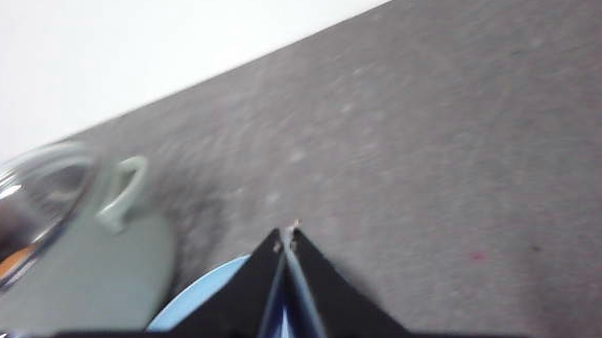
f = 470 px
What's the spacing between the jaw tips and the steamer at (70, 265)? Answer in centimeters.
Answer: Approx. 26.6 cm.
